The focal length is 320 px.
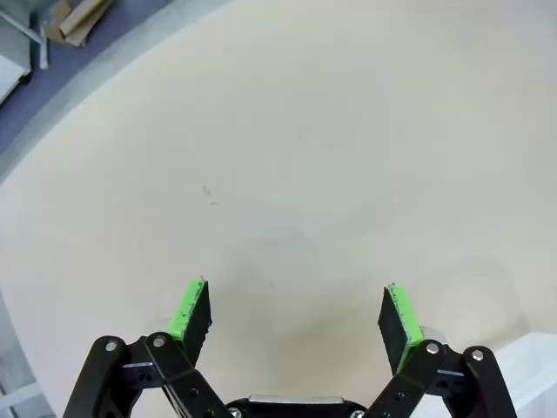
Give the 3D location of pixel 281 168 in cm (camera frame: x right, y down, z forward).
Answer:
(0.2, -3.5, 24.6)

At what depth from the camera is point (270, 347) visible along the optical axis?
23.4 cm

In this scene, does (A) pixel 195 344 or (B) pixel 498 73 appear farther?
(B) pixel 498 73

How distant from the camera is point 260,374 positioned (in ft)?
0.765

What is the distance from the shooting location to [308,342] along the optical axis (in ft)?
0.757

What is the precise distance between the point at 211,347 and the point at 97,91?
0.283 m

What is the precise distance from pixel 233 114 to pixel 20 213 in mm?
287

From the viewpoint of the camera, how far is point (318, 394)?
22.5 centimetres

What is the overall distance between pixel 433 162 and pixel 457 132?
1.43 inches

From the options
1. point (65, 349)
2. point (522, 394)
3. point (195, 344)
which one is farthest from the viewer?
point (65, 349)

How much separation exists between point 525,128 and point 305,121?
8.07 inches

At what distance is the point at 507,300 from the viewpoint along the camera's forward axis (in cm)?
20.8

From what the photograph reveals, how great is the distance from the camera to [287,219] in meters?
0.242

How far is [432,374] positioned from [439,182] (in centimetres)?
18.2

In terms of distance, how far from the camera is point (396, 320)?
114 millimetres

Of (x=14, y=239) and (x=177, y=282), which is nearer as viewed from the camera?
(x=177, y=282)

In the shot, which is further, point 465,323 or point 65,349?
point 65,349

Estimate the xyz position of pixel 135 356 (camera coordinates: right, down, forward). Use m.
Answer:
(-0.048, 0.048, 0.091)

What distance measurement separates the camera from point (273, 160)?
248 mm

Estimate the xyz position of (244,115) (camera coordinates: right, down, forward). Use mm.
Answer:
(-28, -82, 255)

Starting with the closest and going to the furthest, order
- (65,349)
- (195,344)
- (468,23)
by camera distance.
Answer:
(195,344)
(468,23)
(65,349)

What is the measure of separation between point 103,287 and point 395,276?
0.258 meters

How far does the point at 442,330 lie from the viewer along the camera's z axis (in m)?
0.215
